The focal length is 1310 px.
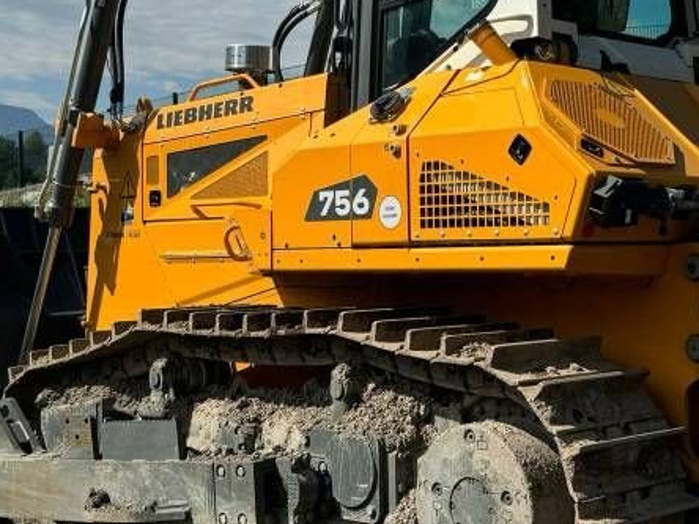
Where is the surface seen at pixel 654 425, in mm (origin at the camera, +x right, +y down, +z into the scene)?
(1091, 591, 4635)

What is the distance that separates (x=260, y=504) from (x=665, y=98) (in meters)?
2.37

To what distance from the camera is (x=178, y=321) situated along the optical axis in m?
6.04

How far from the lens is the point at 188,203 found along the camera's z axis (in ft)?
21.6

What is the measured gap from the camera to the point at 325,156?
5480 mm

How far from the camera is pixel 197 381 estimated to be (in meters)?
6.31

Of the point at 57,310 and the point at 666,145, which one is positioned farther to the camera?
the point at 57,310

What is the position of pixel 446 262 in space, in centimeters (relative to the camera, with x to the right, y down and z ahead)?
(37, 0, 495)

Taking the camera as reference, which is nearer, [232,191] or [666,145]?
[666,145]

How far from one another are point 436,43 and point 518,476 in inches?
81.2

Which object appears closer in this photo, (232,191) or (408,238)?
(408,238)

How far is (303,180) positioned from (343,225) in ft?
1.12

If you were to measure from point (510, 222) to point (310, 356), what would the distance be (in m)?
1.25

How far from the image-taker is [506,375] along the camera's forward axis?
4.52 metres

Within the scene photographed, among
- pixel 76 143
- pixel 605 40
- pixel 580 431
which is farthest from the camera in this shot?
pixel 76 143

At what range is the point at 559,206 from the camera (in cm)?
452

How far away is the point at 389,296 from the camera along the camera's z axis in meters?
5.67

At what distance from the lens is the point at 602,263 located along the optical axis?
4604 millimetres

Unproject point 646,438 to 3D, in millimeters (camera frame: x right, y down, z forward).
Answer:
(1031, 616, 4499)

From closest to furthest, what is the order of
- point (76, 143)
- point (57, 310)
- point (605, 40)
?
point (605, 40) → point (76, 143) → point (57, 310)

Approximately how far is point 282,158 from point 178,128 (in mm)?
1263

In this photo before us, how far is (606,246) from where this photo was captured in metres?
4.60

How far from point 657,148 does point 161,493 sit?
2642 millimetres
